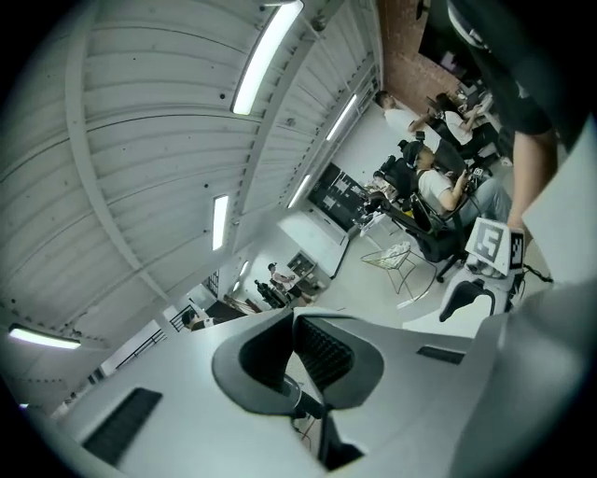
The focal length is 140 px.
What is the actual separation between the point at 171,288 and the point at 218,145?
10.509 ft

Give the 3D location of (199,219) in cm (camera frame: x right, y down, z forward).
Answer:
(-161.8, -32.0, 208.2)

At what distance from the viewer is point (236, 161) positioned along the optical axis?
73.77 inches

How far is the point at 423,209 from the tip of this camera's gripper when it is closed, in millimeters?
1296

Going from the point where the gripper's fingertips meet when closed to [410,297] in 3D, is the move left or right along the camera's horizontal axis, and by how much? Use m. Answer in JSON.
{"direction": "right", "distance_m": 1.310}

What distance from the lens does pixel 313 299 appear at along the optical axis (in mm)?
3876

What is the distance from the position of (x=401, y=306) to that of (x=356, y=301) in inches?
36.80

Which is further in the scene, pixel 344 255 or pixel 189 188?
pixel 344 255

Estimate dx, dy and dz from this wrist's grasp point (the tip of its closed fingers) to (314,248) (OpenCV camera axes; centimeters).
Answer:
(58.4, 25.2, 415.6)

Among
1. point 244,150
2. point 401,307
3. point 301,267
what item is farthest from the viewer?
point 301,267

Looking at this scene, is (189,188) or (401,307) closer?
(401,307)

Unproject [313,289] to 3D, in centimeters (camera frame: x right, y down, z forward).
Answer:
(55.0, 153.1, 404.5)

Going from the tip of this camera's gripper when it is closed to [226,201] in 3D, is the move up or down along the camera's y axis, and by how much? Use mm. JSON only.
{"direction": "up", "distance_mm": 554}

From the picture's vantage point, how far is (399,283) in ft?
5.215

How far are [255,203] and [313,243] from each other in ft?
7.111

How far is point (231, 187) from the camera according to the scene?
7.259 feet

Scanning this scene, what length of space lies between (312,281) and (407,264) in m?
2.665

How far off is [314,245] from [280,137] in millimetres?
3082

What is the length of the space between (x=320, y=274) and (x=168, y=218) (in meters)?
3.702

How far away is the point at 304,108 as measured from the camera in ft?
6.547

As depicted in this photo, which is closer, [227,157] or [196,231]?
[227,157]

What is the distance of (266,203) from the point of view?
12.157 ft

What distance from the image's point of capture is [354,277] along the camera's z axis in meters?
2.934

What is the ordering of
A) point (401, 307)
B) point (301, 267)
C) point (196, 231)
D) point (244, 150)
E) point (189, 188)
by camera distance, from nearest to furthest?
point (401, 307)
point (189, 188)
point (244, 150)
point (196, 231)
point (301, 267)

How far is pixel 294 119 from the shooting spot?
6.651ft

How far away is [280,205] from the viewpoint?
4.646m

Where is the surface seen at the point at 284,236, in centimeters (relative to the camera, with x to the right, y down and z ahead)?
(-31.3, -6.5, 413.9)
